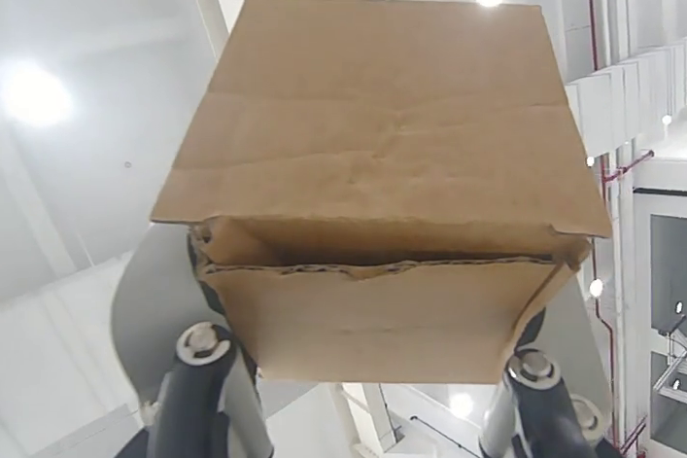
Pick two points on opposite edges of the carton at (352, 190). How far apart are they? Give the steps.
Physical size ≈ 8.3 cm
Opposite edges: (163, 186), (600, 196)
Size in pixels = √((600 - 163)² + (196 - 186)²) = 437 px
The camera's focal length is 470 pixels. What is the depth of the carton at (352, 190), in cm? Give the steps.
Depth = focal length × physical size / size in pixels = 470 × 8.3 / 437 = 8.9 cm
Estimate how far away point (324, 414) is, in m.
3.359
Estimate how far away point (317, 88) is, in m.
0.103
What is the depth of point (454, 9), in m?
0.113
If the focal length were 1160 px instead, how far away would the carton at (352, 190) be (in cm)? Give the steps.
Depth = focal length × physical size / size in pixels = 1160 × 8.3 / 437 = 22.0 cm
